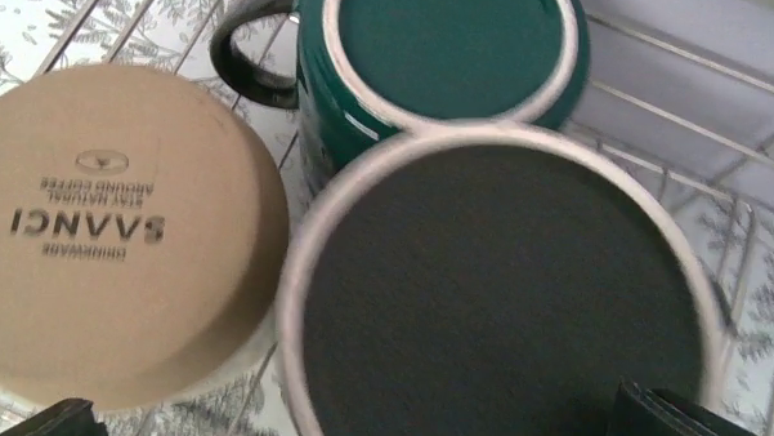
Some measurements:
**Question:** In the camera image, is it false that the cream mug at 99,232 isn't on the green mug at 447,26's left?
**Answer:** yes

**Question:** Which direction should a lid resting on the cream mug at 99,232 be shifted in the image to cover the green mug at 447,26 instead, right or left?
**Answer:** right

